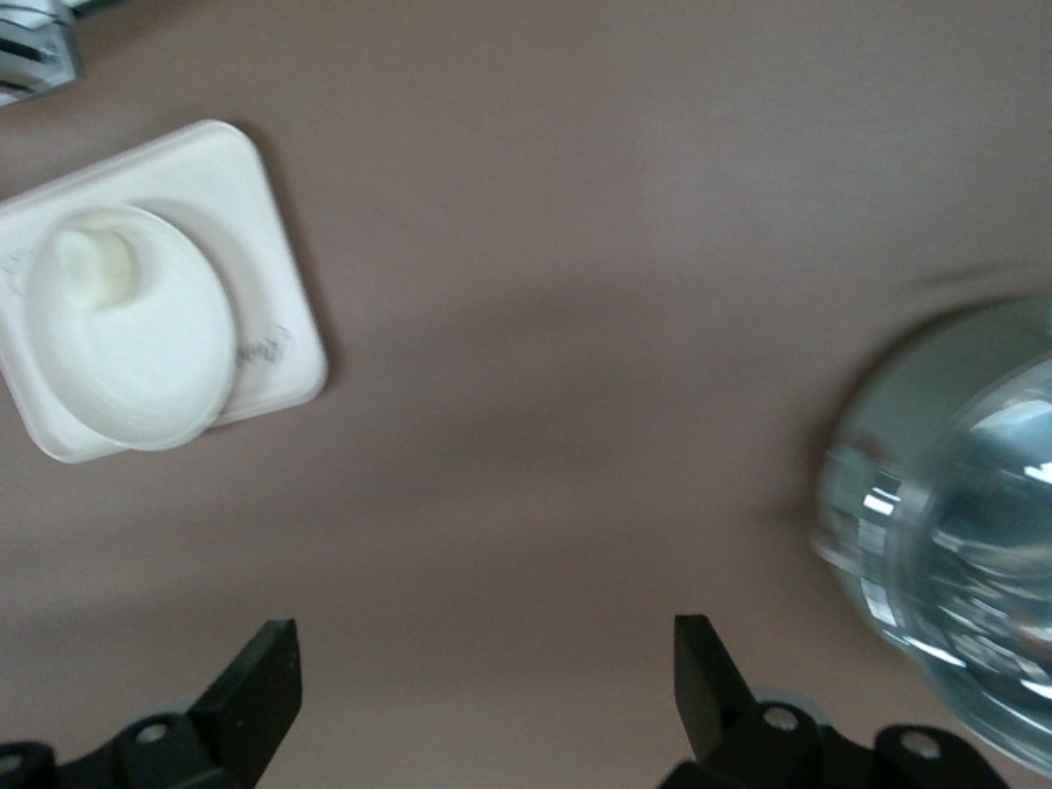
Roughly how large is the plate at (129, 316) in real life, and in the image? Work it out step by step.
True span ≈ 19.8 cm
Edge pixels: (74, 215), (187, 441)
Span in the image = √((187 - 74)² + (441 - 215)²) = 253 px
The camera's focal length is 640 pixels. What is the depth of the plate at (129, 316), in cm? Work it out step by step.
Distance = focal length · true span / span in the image = 640 · 19.8 / 253 = 50.1 cm
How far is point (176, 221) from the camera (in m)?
0.50
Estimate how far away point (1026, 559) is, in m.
0.37
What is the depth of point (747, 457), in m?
0.46
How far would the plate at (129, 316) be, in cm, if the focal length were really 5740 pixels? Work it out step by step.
Distance = focal length · true span / span in the image = 5740 · 19.8 / 253 = 449.2 cm
